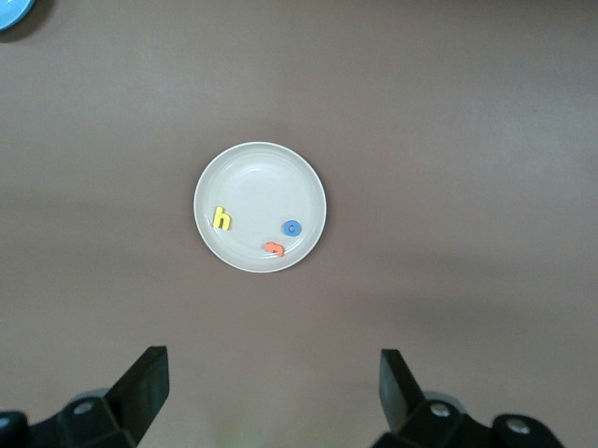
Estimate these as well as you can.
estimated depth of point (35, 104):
54.9 cm.
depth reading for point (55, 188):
57.3 cm.
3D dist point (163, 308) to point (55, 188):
25.8 cm.
